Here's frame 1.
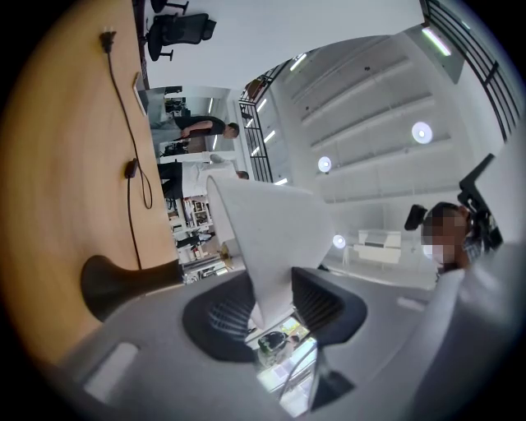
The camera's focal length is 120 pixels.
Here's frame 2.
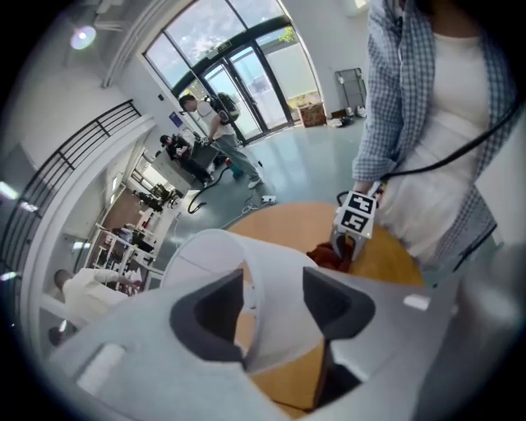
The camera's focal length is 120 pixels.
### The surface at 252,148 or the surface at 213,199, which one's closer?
That would be the surface at 213,199.

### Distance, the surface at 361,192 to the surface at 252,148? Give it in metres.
3.28 m or so.

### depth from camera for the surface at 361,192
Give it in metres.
It's 0.28 m away.

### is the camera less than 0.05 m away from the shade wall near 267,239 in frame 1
No

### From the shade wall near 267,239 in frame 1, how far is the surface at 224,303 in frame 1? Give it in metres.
I get 0.06 m.

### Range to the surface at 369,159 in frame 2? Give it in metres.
Roughly 0.23 m from the viewpoint.

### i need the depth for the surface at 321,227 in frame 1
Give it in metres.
Its depth is about 0.14 m.

